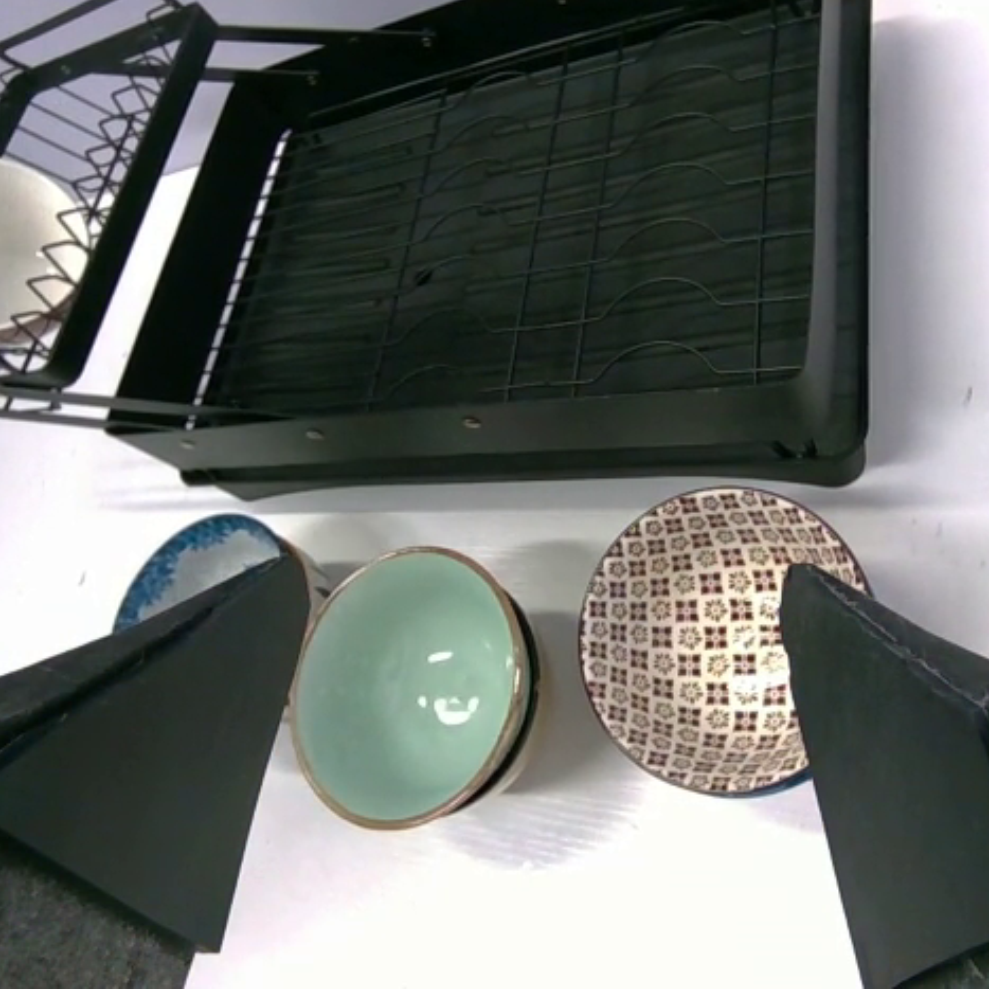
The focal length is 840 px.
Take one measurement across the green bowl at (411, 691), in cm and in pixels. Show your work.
Actual size ≈ 11.9 cm
Edge pixels: (347, 819), (475, 563)
Apparent size = √((475 - 347)² + (819 - 563)²) = 286 px
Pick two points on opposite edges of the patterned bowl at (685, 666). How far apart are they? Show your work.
Actual size ≈ 11.6 cm
Edge pixels: (664, 779), (760, 491)
Apparent size = √((760 - 664)² + (779 - 491)²) = 304 px
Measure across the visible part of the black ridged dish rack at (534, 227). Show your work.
Actual size ≈ 39.6 cm
Edge pixels: (96, 243), (867, 224)
Apparent size = √((867 - 96)² + (243 - 224)²) = 771 px
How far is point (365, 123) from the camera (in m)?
0.606
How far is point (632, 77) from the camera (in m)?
0.516
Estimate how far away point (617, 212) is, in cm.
48.6
